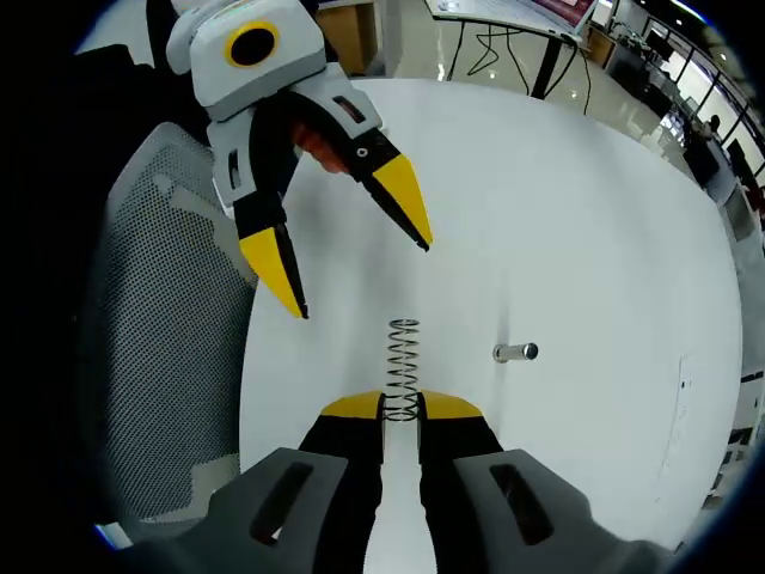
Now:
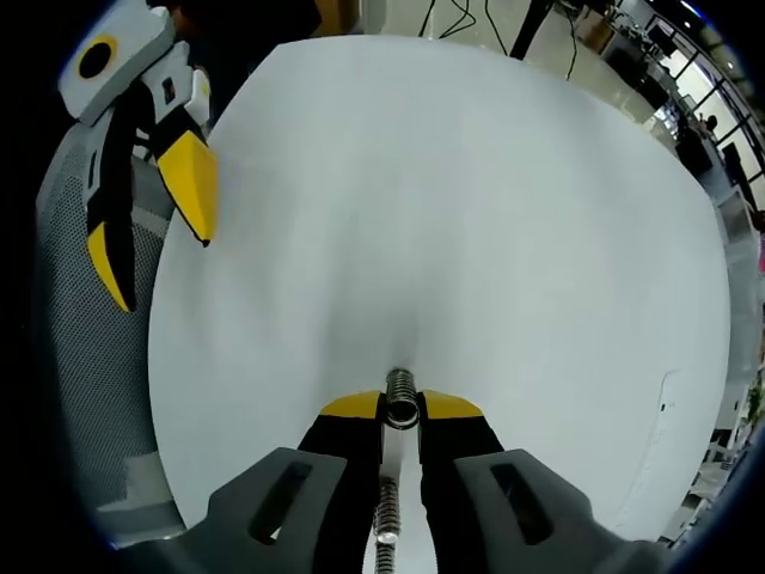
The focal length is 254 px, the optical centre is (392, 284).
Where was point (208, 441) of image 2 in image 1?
hidden
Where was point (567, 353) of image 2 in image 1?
[604, 330]
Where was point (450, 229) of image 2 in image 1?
[523, 246]
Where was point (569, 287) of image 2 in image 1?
[600, 284]
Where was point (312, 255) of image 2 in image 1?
[433, 264]
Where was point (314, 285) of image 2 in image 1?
[437, 286]
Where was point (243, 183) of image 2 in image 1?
[358, 206]
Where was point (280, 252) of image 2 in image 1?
[406, 262]
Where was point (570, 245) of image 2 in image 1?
[598, 255]
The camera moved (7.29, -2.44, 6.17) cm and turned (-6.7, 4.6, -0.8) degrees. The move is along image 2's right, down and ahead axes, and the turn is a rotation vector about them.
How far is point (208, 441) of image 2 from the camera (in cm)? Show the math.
In image 1: hidden, so can't triangulate
Estimated depth ≈ 13.3 cm
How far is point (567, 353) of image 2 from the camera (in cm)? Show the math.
In image 1: (604, 330)
Lens distortion: too large to triangulate
Estimated depth ≈ 15.4 cm
